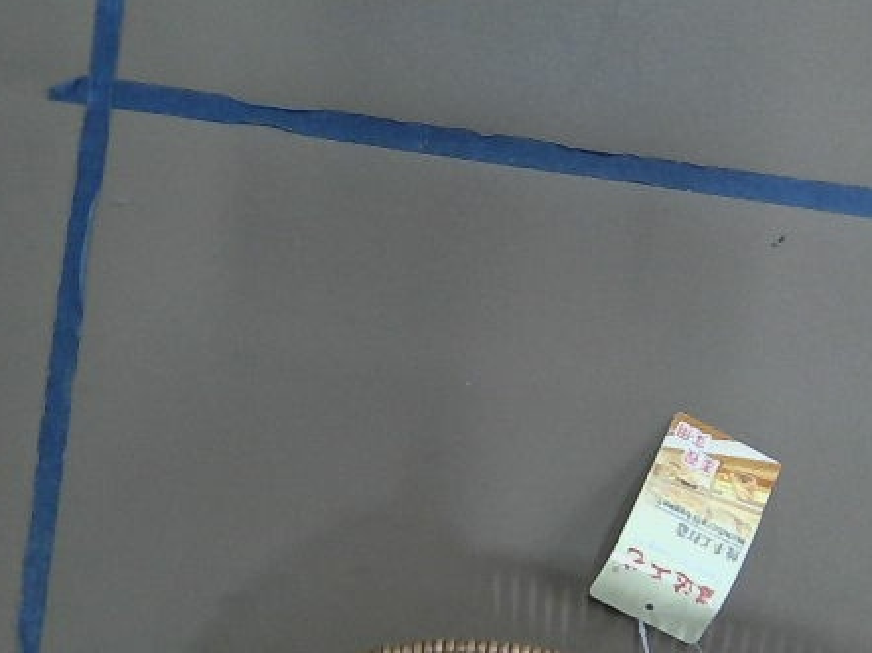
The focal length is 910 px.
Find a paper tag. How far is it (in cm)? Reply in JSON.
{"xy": [675, 559], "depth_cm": 31.5}
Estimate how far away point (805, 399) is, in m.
0.324
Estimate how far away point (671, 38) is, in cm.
31.7
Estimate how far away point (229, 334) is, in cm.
32.3
